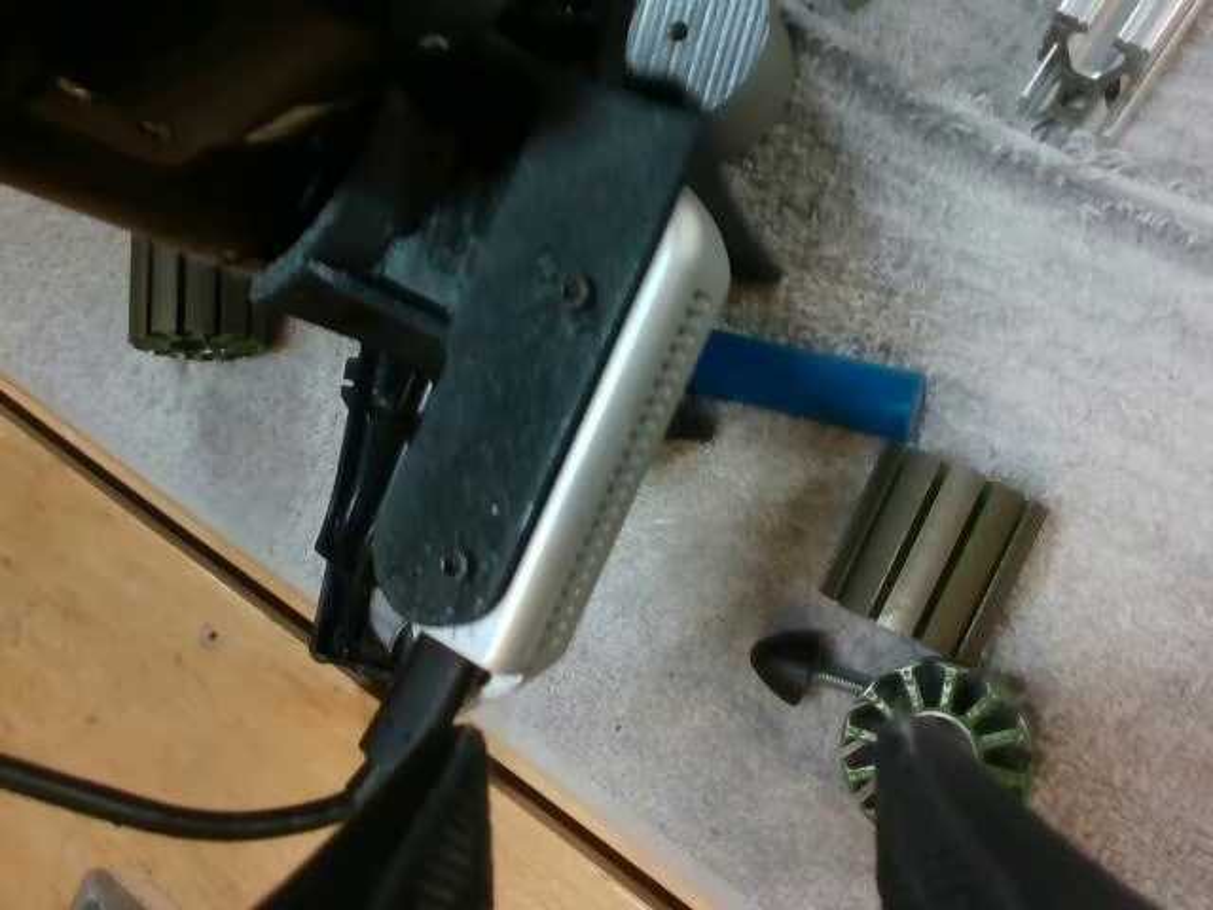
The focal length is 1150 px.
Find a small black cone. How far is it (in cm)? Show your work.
Position in the image: (785, 658)
Edges: (766, 684), (817, 633)
Size in pixels = sqrt((817 - 766)^2 + (684 - 633)^2) = 72 px
Real size: about 1.8 cm
Distance from the camera = focal length * real size / size in pixels = 1150 * 1.8 / 72 = 28.8 cm
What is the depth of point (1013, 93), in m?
0.30
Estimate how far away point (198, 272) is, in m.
0.35
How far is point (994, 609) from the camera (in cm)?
26.9
